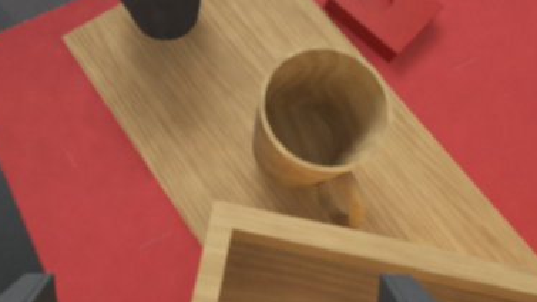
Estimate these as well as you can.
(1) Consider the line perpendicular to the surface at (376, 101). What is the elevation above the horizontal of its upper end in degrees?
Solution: ~1°
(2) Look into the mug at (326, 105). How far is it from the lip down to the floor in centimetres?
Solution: ~9.3 cm
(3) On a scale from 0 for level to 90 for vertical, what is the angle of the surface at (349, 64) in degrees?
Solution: ~88°
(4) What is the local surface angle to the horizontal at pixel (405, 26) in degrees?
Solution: ~0°
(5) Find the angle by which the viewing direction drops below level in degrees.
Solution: ~75°
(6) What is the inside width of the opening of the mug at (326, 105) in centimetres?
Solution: ~7.2 cm
